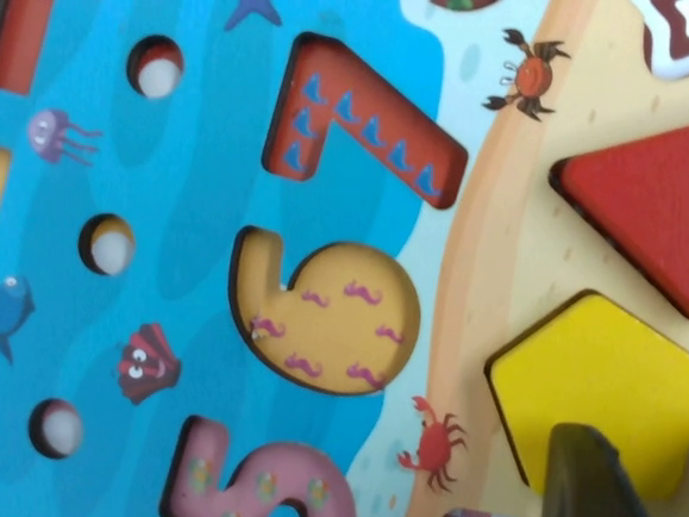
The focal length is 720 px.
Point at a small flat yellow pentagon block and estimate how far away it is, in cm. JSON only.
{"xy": [601, 394], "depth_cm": 12.7}
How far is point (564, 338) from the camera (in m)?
0.13
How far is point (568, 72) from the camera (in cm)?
13.2
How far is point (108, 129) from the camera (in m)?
0.15
